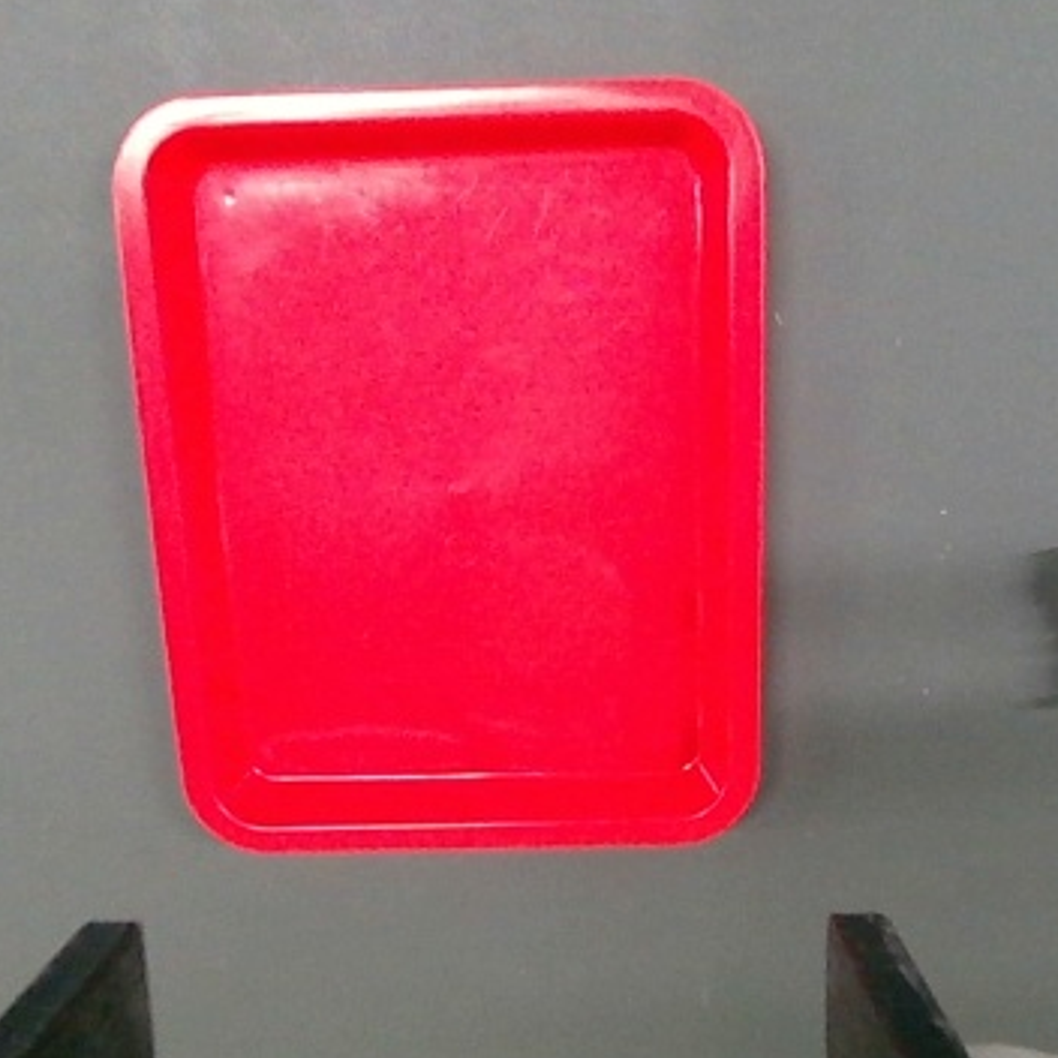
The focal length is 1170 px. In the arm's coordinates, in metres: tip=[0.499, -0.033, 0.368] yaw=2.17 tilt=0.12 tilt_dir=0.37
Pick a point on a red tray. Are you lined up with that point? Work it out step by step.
Red tray: at (443, 464)
Spot straight below the gripper: (564, 523)
Offset right in the image ≈ -0.053 m
Offset up in the image ≈ 0.028 m
Image right, in the arm's axes = (cos(yaw), sin(yaw)) = (cos(2.17), sin(2.17)) = (-0.564, 0.826)
Image up, in the arm's axes = (-sin(yaw), cos(yaw)) = (-0.826, -0.564)
Move = offset right × image right + offset up × image up = -0.053 × (-0.564, 0.826) + 0.028 × (-0.826, -0.564) = (0.007, -0.060) m
Goal = tip + move = (0.499, -0.033) + (0.007, -0.060) = (0.506, -0.093) m
Distance to move = √(0.007² + (-0.060)²) = 0.060 m
Lined up (within 0.02 m)? 0.060 ≥ 0.02, so no
